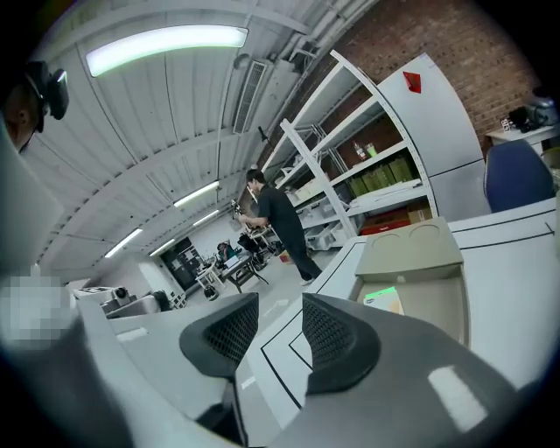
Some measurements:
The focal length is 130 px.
the person at <276, 218> distance to camera ... 1.32 meters
point <254, 148> depth from viewpoint ... 3.25 meters
depth at point <164, 157> ... 1.51 meters
point <264, 133> to point <284, 203> depth separation ... 1.04 meters
point-to-point distance the person at <276, 218>–point <334, 140> ... 1.16 meters
lens-to-point <238, 262> distance ... 2.30 meters
point <284, 203> / point <234, 269> distance ... 1.56 meters
